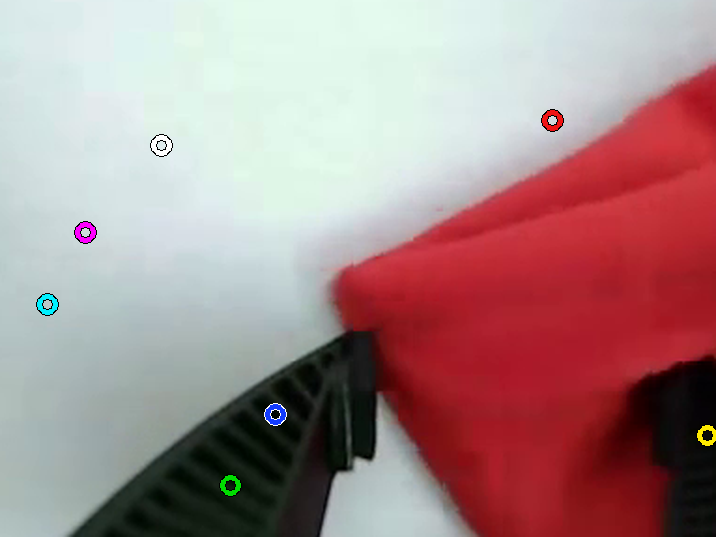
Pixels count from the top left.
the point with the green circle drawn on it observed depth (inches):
3.9
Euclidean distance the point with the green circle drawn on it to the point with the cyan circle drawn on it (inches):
2.0
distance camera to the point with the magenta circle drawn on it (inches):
5.1
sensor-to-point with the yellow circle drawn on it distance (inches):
4.0
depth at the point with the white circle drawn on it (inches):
4.9
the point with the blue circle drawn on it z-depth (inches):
4.5
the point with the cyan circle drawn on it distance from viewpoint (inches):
5.3
